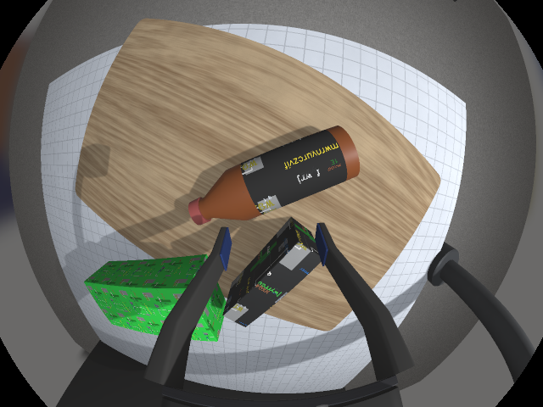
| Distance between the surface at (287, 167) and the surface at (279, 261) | 4 inches |
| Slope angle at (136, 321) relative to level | 0° |
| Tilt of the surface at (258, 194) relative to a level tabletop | 7° |
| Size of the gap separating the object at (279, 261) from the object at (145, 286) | 1 inch |
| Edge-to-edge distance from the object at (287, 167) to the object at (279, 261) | 1 inch |
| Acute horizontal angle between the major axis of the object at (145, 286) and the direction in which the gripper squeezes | 8° |
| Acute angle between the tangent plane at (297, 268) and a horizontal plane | 0° |
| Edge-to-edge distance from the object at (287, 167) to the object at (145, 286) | 2 inches |
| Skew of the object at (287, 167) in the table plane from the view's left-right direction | 23° |
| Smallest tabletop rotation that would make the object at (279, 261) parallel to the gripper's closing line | 49° |
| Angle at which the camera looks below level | 75° |
